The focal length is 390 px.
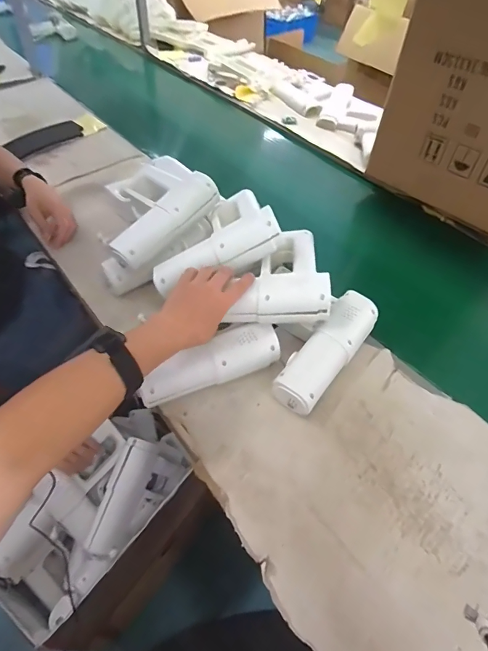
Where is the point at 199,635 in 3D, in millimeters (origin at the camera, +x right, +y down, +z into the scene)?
(-60, 422, 538)

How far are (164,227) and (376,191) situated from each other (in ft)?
1.917

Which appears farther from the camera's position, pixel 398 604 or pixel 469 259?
pixel 469 259

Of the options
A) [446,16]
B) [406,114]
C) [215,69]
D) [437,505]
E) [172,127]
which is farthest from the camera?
[172,127]

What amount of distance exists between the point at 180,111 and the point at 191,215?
1.615 metres

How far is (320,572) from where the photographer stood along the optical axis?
0.443 metres

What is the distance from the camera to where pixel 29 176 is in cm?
80.8

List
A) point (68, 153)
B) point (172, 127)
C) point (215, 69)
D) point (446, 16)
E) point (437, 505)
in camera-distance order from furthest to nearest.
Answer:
point (172, 127)
point (215, 69)
point (68, 153)
point (446, 16)
point (437, 505)

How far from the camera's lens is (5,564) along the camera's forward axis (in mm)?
709

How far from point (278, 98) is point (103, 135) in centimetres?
55.9

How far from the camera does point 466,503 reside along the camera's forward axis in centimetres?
48.6

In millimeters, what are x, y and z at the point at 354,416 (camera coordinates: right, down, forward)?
(157, 129, 558)

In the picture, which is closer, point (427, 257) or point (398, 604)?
point (398, 604)

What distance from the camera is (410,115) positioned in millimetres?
792

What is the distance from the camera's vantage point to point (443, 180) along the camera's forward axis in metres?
0.792

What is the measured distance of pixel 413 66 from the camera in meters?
0.746

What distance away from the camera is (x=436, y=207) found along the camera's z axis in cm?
83.0

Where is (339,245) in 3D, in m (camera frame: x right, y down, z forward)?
(0.253, -0.210, 1.040)

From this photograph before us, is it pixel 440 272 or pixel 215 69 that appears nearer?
pixel 440 272

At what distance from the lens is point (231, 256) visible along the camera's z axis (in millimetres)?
591

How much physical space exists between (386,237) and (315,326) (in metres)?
0.507

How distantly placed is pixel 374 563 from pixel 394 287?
72.8 centimetres

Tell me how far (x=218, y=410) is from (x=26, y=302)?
1.850 feet
